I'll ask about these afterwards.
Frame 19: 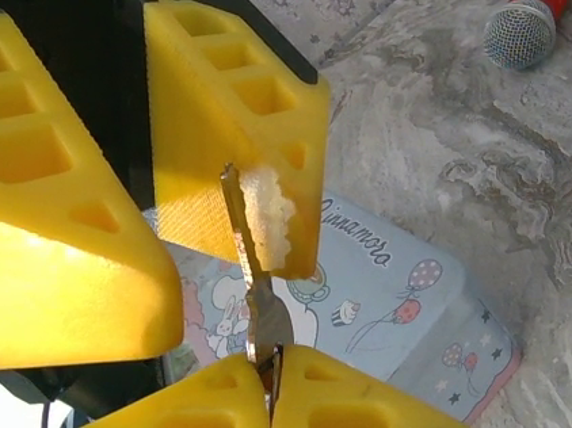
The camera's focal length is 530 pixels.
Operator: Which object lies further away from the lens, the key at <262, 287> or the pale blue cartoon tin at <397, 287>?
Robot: pale blue cartoon tin
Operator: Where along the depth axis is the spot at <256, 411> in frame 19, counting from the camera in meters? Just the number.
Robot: 0.071
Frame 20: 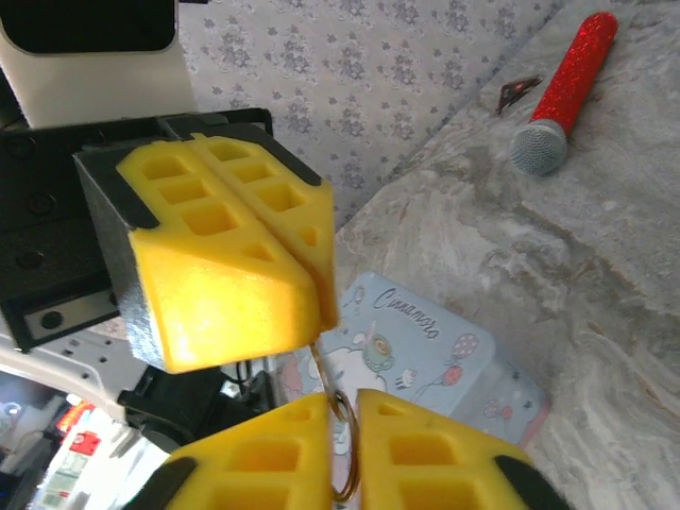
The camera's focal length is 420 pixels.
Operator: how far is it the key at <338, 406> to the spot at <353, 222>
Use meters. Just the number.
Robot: 0.573
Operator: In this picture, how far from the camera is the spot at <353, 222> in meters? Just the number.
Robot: 0.653
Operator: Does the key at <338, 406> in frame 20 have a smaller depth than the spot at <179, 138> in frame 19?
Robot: yes
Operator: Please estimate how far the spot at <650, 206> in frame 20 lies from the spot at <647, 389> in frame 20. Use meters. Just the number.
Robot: 0.145
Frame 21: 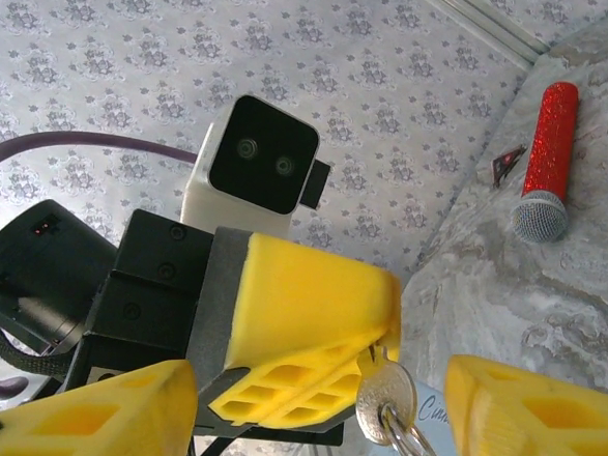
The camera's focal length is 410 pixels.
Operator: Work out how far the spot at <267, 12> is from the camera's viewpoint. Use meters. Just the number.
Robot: 0.673
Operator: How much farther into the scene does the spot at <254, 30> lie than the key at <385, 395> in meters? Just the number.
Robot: 0.591
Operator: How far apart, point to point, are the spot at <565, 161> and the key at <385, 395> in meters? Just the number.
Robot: 0.439
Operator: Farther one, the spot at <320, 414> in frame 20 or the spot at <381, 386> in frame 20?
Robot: spot at <381, 386> in frame 20
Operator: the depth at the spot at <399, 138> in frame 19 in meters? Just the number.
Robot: 0.457
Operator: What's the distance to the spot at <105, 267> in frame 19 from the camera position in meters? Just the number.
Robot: 0.063
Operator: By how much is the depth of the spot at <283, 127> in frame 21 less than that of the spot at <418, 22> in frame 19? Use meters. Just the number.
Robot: 0.396
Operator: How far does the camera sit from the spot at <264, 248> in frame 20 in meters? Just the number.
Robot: 0.084
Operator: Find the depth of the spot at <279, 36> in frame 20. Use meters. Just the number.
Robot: 0.595
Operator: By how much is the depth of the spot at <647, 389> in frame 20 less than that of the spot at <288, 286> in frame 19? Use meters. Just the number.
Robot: 0.072
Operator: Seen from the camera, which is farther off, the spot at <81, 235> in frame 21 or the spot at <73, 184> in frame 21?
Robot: spot at <73, 184> in frame 21
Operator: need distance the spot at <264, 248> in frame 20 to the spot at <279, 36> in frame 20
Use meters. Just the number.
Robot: 0.605
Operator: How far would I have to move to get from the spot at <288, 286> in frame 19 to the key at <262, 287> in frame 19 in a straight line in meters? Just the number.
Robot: 0.215
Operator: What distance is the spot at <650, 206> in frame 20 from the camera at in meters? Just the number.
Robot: 0.306
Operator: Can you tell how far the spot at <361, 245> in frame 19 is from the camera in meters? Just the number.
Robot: 0.288
